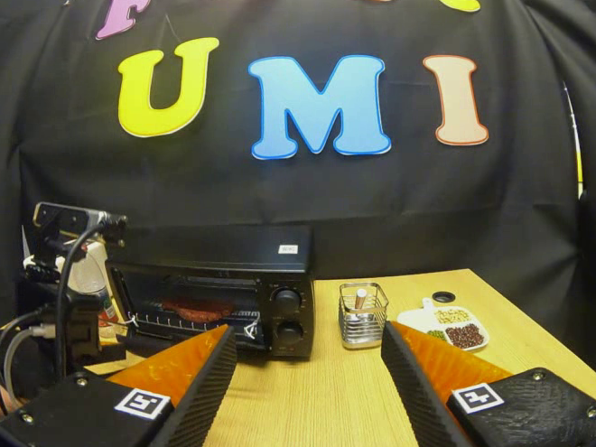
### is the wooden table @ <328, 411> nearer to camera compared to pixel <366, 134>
Yes.

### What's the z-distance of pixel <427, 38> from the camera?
Close to 599 mm.

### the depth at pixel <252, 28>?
Around 616 mm.

